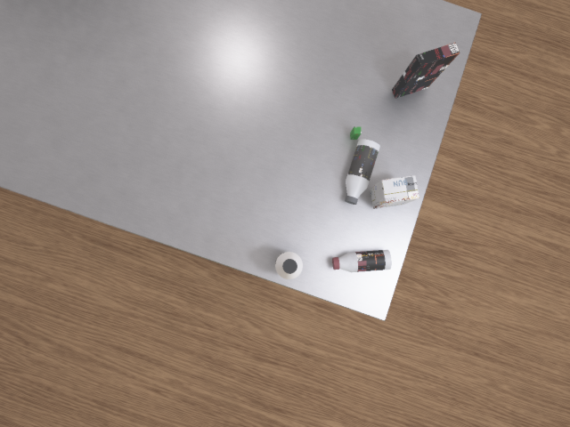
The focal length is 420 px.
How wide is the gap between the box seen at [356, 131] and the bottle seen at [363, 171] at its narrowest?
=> 9 mm
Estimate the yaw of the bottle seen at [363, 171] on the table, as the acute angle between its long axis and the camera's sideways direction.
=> 72 degrees
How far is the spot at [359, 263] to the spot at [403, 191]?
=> 196 mm
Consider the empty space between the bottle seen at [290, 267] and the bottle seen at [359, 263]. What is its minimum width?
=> 80 mm
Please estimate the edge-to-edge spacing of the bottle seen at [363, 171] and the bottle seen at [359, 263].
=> 114 mm
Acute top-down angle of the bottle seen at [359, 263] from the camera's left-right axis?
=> 4 degrees
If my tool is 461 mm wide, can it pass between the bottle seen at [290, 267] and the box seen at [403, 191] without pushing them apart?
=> no
